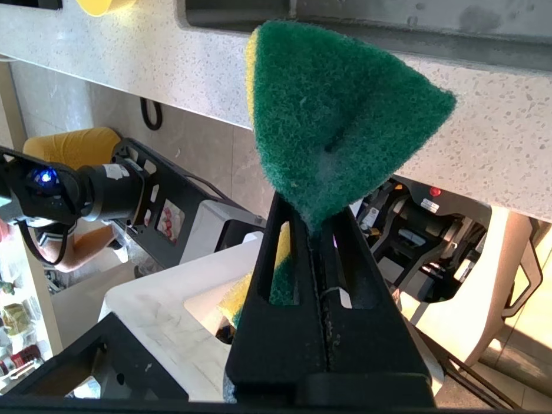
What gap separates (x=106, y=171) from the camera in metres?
0.569

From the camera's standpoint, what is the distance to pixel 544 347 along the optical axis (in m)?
1.144

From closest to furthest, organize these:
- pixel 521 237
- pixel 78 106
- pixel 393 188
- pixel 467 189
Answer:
1. pixel 467 189
2. pixel 521 237
3. pixel 393 188
4. pixel 78 106

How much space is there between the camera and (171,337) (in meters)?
0.281

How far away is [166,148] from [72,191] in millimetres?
1593

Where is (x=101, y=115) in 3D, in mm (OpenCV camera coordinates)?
(-1116, -587, 2406)

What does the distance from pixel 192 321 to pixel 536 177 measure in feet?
0.931

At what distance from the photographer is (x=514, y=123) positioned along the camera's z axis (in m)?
0.276

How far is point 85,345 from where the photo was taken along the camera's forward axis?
267mm

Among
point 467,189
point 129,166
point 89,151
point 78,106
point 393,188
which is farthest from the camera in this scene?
point 78,106

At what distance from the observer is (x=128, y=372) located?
0.841 feet

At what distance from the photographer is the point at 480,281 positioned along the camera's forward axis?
3.124 ft

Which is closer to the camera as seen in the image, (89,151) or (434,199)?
(434,199)

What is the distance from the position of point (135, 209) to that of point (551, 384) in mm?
1311

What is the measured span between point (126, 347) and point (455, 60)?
32.3cm

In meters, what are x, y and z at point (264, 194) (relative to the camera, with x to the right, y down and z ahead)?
(-0.055, -0.058, 1.671)

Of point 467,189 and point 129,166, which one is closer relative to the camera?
point 467,189

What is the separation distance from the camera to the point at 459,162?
30.8 centimetres

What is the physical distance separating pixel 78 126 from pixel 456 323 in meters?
2.655

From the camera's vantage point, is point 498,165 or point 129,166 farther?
point 129,166

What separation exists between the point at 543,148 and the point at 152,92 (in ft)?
1.531

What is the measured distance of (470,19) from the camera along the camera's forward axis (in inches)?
17.29

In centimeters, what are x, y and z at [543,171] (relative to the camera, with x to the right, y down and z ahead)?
(19.2, -2.6, 27.4)
